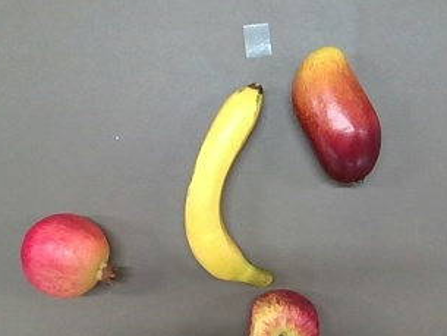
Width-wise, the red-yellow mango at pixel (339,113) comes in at 0.06 meters.
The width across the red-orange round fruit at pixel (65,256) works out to 0.08 meters.
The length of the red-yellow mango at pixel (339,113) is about 0.12 meters.
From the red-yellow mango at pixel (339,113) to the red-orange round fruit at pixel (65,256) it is 0.27 meters.
